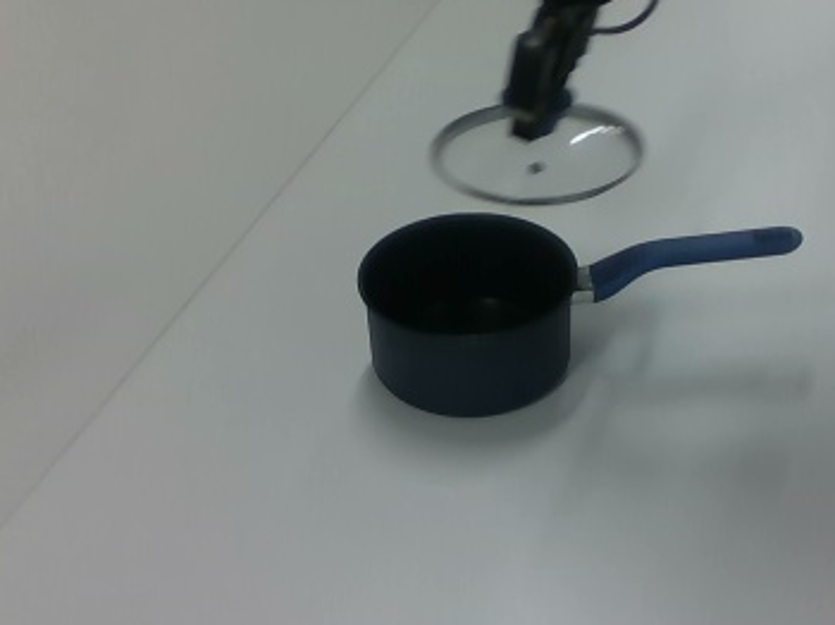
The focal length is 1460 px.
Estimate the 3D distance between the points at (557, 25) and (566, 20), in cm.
0.9
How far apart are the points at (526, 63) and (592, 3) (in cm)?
6.4
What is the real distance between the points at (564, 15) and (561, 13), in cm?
0.3
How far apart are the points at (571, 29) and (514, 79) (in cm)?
5.7
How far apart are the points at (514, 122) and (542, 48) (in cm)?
8.7
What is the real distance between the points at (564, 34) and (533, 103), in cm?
5.5
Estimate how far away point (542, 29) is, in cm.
105.0
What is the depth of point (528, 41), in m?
1.040
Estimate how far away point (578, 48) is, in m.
1.122
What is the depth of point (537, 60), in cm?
104.4
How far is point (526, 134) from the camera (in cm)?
111.3
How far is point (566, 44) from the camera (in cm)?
107.6
